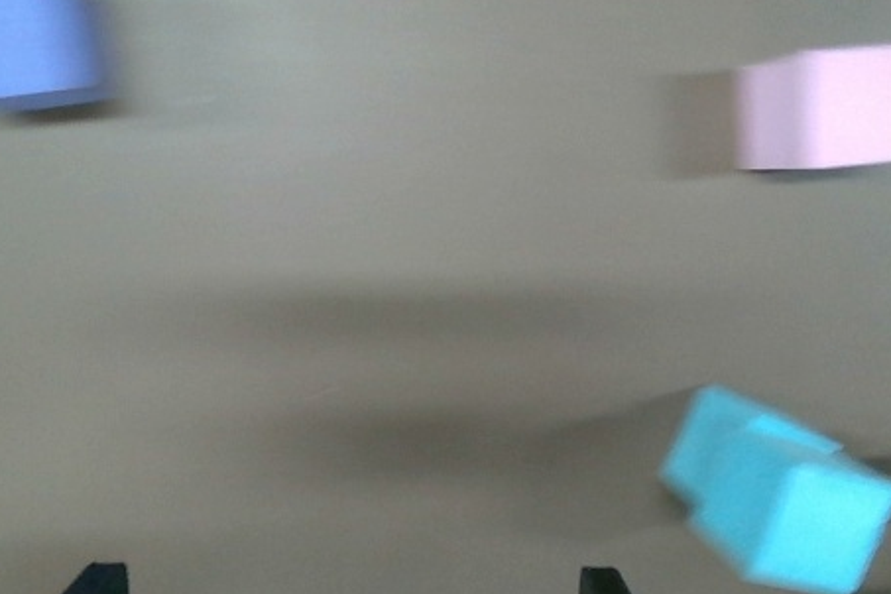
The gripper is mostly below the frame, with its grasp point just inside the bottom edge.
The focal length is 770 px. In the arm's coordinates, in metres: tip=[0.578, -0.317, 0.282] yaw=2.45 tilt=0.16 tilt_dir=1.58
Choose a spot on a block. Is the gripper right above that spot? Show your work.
Block: pixel (821, 109)
Spot straight below the gripper: (335, 301)
Gap right in the picture: about 0.259 m
Gap up in the picture: about 0.103 m
Picture right, in the arm's axes = (cos(yaw), sin(yaw)) = (cos(2.45), sin(2.45)) = (-0.770, 0.638)
Picture up, in the arm's axes = (-sin(yaw), cos(yaw)) = (-0.638, -0.770)
Move = gap right * picture right + gap up * picture up = 0.259 * (-0.770, 0.638) + 0.103 * (-0.638, -0.770) = (-0.265, 0.086) m
Target = tip + move = (0.578, -0.317) + (-0.265, 0.086) = (0.313, -0.231) m
Length of the move = sqrt((-0.265)^2 + 0.086^2) = 0.279 m
Lined up (within 0.02 m)? 0.279 >= 0.02, so no
